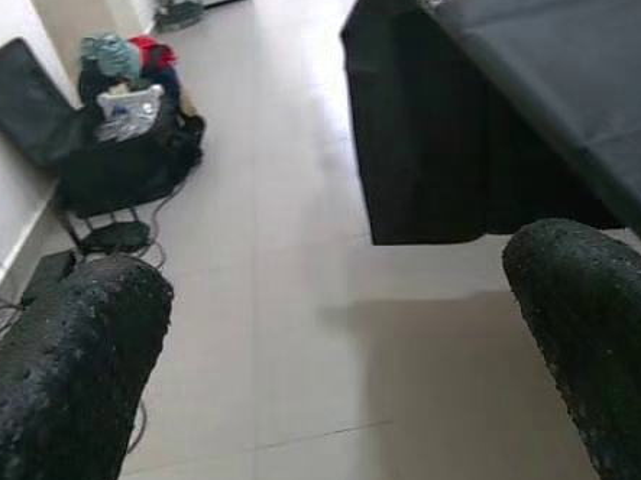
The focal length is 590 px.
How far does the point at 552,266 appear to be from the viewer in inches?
3.57

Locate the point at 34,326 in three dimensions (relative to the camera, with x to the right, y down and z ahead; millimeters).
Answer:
(-36, 11, 73)

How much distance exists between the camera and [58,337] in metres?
0.070

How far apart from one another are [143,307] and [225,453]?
3.039ft

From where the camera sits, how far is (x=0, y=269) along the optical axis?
1.401m

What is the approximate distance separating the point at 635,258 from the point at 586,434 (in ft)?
0.083

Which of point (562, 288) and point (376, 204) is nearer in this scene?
point (562, 288)

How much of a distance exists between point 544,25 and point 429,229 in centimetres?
53.5

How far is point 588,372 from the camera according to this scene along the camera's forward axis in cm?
8.1

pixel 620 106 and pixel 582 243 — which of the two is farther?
pixel 620 106

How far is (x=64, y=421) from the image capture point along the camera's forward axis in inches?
2.60

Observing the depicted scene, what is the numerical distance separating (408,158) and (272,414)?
0.479 m

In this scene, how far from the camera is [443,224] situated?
89.4cm

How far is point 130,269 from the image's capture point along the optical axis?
9.1 cm

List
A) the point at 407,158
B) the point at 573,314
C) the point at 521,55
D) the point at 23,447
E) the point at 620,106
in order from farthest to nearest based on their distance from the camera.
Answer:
the point at 407,158 → the point at 521,55 → the point at 620,106 → the point at 573,314 → the point at 23,447

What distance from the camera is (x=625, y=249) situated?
0.084m

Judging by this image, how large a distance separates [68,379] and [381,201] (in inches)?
33.27

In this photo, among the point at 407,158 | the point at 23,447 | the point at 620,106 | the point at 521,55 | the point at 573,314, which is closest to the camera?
the point at 23,447

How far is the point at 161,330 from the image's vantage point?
0.328 feet

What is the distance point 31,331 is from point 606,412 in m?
0.073

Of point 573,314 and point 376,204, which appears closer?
point 573,314

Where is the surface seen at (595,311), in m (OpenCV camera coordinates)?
(0.037, 0.010, 0.080)

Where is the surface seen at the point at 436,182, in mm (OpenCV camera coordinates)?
(166, -82, 841)
